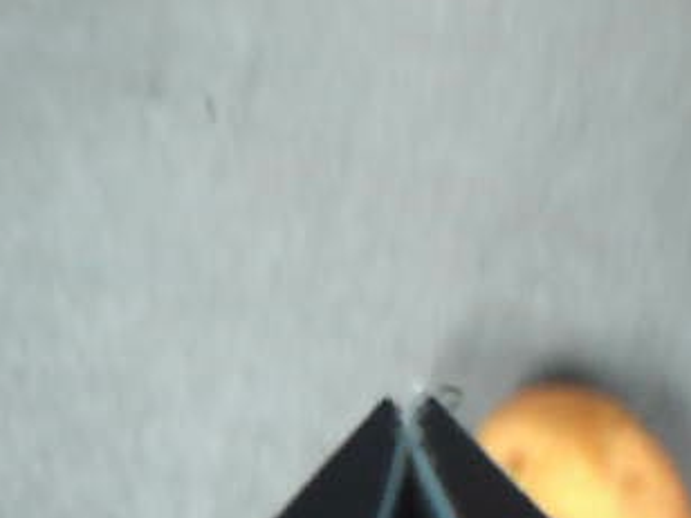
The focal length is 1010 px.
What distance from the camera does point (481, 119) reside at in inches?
14.62

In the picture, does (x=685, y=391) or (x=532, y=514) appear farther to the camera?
(x=685, y=391)

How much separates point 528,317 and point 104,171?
0.17m

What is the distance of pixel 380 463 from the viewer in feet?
0.36

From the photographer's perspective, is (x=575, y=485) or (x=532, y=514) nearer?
(x=532, y=514)

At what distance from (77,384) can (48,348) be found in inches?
0.72

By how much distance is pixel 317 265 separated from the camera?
1.239ft

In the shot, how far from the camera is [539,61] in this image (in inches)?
14.54

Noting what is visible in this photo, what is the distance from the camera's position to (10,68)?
1.352 feet

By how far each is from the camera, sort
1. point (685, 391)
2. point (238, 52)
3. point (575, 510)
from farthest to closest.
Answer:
point (238, 52) > point (685, 391) > point (575, 510)

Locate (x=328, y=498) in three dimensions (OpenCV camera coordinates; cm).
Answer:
(-0.2, 2.4, 10.1)

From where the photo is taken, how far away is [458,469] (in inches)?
4.26

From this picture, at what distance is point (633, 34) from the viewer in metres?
0.36

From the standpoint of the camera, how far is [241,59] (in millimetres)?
393

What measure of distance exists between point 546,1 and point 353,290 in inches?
5.12

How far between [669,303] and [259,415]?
0.503ft

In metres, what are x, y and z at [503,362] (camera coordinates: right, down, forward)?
(0.057, 0.037, 0.359)

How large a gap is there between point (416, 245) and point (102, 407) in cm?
13.2

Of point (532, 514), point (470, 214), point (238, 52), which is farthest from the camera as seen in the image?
point (238, 52)

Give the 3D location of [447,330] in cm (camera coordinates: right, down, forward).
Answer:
(3.7, 2.6, 36.5)

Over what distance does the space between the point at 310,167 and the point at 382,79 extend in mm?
43

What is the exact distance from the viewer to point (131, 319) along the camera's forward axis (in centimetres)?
39.0

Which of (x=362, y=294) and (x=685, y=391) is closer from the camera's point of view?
(x=685, y=391)
